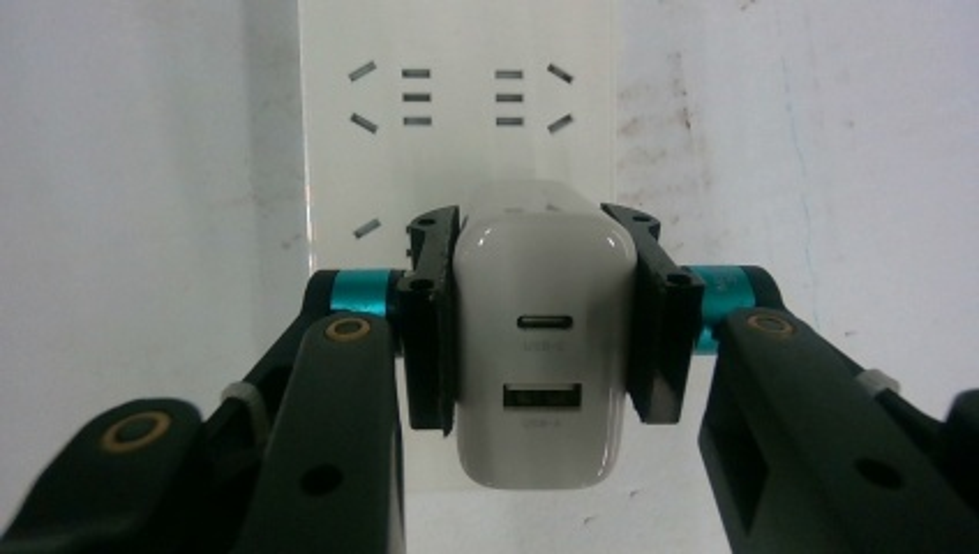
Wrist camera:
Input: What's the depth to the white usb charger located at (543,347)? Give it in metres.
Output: 0.094
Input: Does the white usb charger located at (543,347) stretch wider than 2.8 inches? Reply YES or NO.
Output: NO
